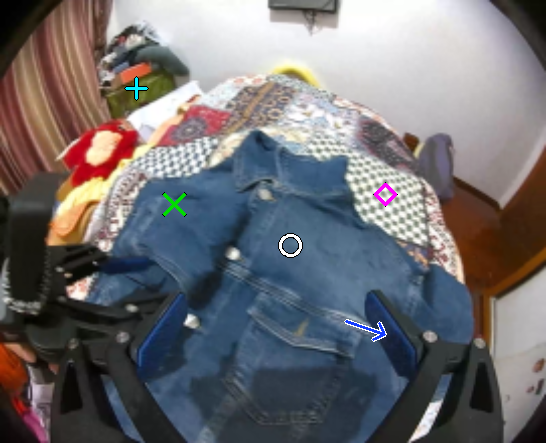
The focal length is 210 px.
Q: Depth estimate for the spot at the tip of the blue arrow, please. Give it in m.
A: 0.083 metres
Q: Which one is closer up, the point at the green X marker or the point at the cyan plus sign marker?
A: the point at the green X marker
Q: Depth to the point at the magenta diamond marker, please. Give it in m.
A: 0.360 metres
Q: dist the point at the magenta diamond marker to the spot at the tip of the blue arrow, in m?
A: 0.341 metres
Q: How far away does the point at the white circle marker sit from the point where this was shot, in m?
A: 0.278 metres
